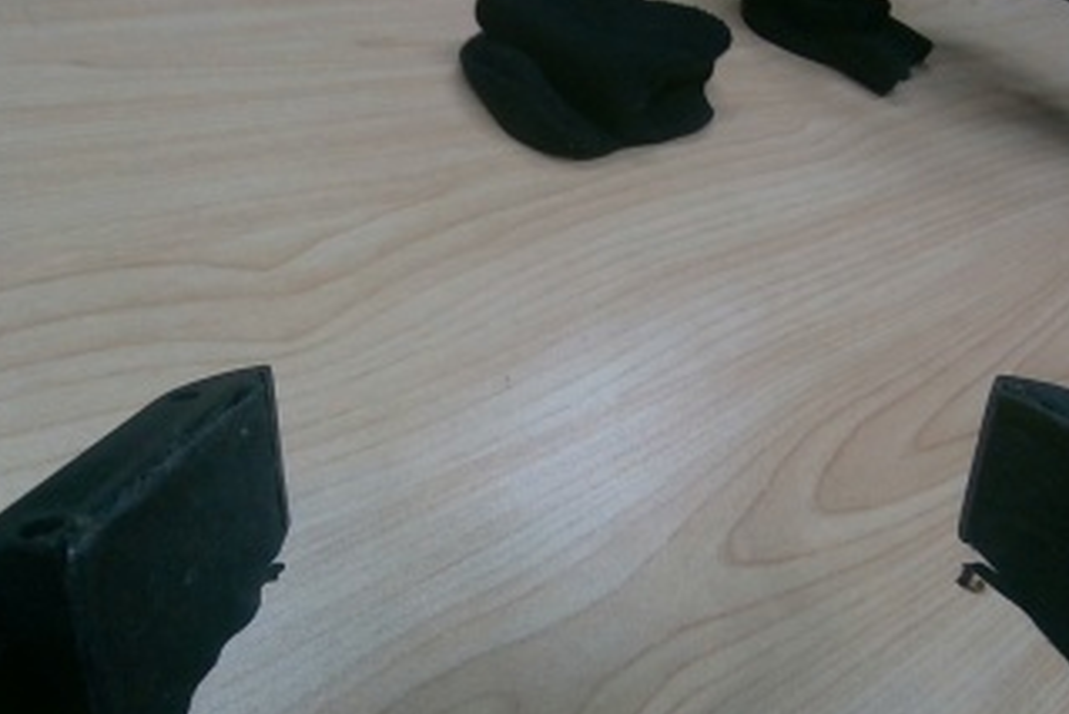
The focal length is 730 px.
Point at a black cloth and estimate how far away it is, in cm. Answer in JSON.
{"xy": [588, 62], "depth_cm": 23.8}
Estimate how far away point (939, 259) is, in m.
0.245
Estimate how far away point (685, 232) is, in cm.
22.5
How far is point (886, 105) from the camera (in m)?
0.324
